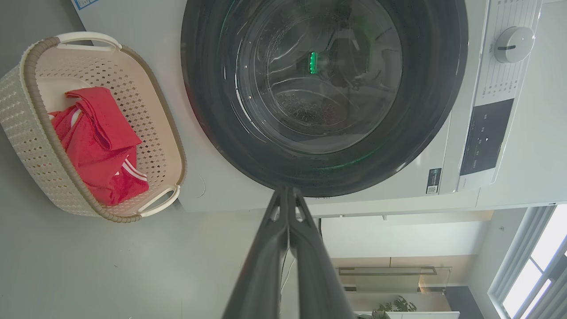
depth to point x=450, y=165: 45.4 cm
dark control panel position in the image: x=485, y=137
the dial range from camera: 32.5 cm
